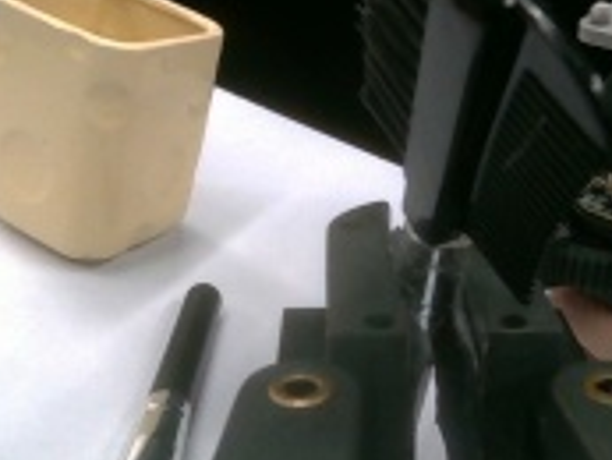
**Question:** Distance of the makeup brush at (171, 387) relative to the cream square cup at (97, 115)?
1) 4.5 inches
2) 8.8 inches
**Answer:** 1

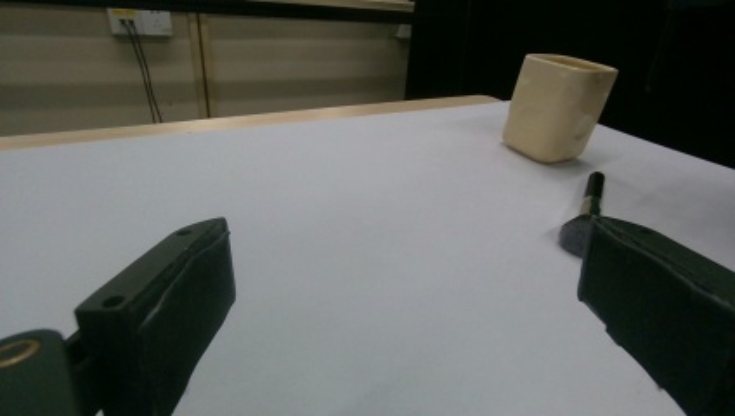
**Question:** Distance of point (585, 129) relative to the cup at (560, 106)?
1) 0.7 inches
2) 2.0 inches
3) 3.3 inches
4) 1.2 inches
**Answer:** 2

